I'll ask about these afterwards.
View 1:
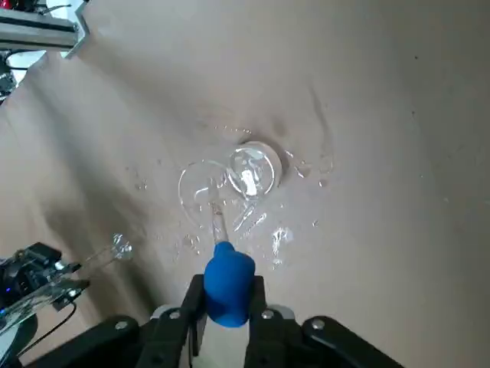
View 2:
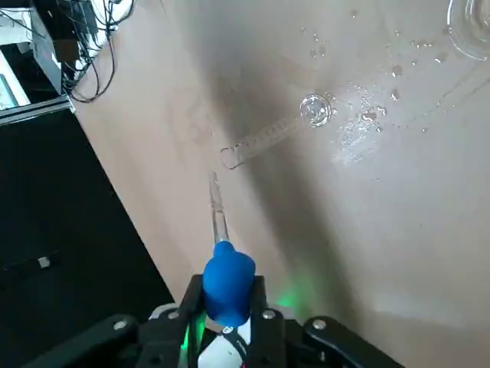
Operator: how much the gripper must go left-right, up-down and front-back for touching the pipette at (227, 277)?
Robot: left: 0 millimeters, up: 15 millimeters and back: 18 millimeters
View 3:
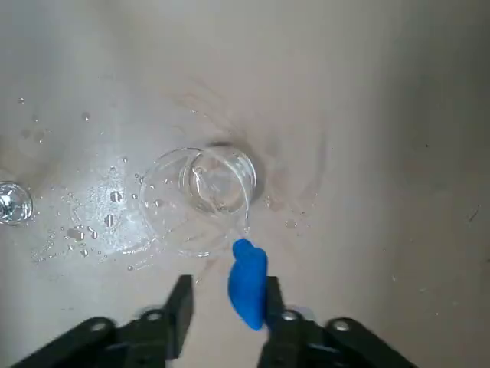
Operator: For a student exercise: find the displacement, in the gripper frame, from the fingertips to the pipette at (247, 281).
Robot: right: 9 millimeters, up: 12 millimeters and back: 17 millimeters
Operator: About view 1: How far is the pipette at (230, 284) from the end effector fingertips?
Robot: around 24 millimeters
